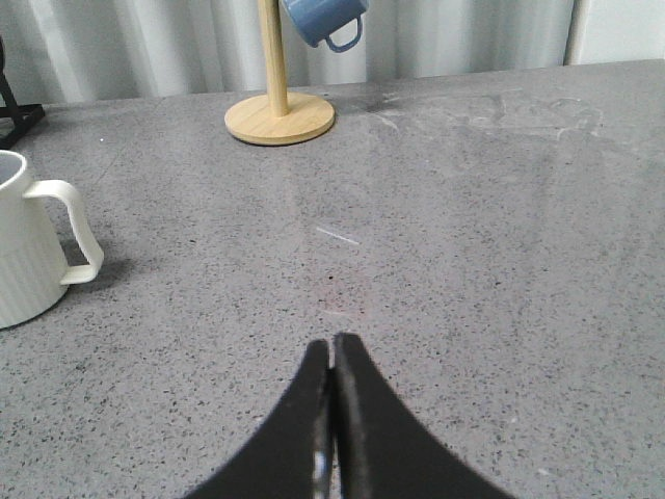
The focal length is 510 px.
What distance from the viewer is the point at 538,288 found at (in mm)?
341

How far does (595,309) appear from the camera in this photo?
1.059ft

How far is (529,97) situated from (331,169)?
280 mm

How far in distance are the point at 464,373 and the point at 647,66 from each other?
0.590 m

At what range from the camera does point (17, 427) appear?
280 mm

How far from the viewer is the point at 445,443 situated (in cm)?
25.5

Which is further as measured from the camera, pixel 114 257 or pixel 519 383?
pixel 114 257

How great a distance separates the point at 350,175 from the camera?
0.488 m

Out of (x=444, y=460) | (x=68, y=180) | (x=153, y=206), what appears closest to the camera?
(x=444, y=460)

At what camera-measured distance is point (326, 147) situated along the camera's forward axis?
54.3cm

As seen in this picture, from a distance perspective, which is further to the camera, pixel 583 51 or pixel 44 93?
pixel 44 93

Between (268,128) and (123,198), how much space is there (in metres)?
0.171

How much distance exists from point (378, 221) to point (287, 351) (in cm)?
15.2

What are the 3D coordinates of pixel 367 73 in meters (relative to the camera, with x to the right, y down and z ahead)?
(0.054, -0.232, 0.726)

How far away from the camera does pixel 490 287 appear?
345mm

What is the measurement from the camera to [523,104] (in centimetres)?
59.7

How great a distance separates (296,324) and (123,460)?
0.398 feet

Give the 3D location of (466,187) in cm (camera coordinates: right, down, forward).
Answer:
(12.1, -4.4, 45.3)

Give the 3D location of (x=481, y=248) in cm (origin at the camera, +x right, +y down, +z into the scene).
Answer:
(11.3, 0.8, 38.0)

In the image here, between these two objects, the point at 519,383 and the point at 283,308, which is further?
the point at 283,308

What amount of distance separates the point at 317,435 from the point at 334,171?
0.432 m

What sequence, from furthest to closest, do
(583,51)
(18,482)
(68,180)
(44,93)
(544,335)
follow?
(44,93)
(583,51)
(68,180)
(544,335)
(18,482)

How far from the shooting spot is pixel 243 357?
310mm
